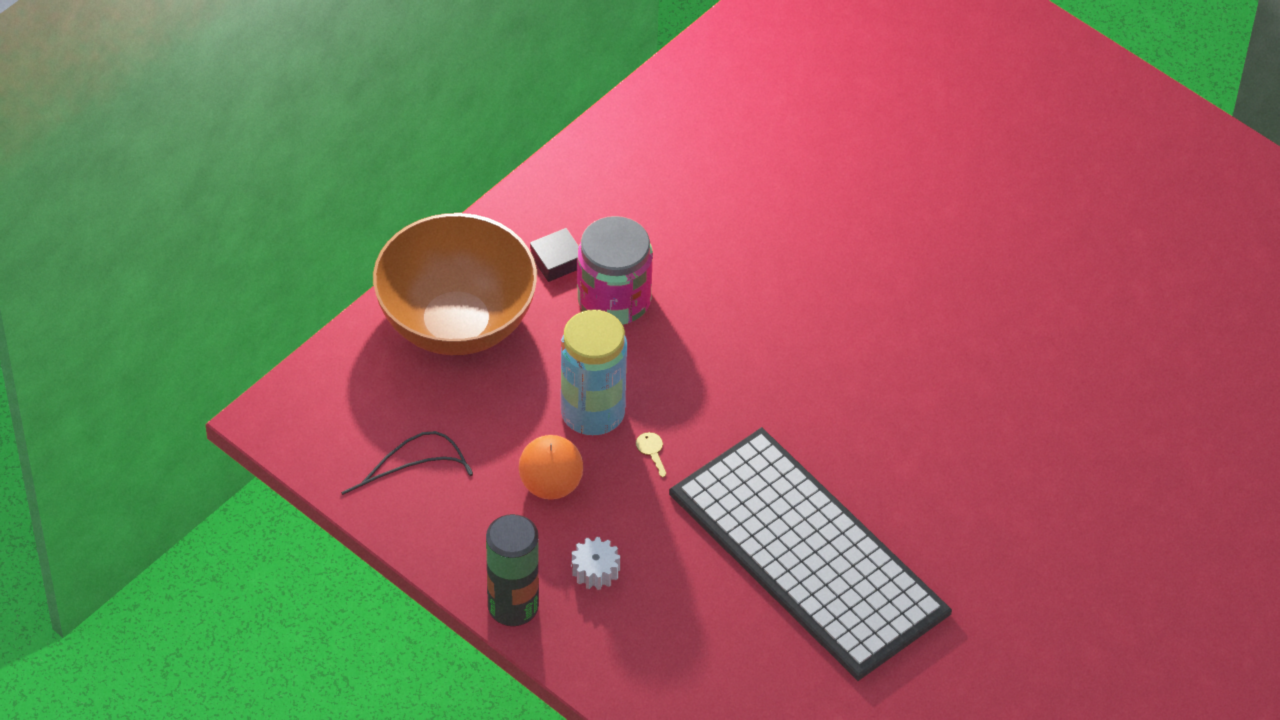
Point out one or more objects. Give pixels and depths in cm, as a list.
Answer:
- jar (615, 268): 394.2 cm
- keyboard (810, 553): 382.3 cm

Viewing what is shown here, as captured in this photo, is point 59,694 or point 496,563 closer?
point 496,563

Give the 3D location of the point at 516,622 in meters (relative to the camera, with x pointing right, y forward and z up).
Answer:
(-0.127, 3.770, -0.270)

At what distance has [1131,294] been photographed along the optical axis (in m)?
4.063

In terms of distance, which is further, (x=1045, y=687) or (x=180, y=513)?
(x=180, y=513)

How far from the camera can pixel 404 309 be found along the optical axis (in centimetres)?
401.0

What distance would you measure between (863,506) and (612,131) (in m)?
0.585

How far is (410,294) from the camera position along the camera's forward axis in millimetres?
4024

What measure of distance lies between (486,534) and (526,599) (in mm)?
95

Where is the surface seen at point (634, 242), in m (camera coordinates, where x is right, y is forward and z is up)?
(-0.006, 3.964, 0.127)

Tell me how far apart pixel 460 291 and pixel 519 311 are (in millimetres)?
86

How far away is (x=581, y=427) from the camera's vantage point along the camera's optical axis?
391.5cm

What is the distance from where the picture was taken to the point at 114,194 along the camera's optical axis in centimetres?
416.1

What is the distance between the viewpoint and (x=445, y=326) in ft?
13.159

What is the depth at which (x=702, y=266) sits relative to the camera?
4.075m

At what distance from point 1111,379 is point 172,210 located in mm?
1115

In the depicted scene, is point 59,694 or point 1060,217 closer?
point 1060,217

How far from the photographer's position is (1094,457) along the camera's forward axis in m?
3.926
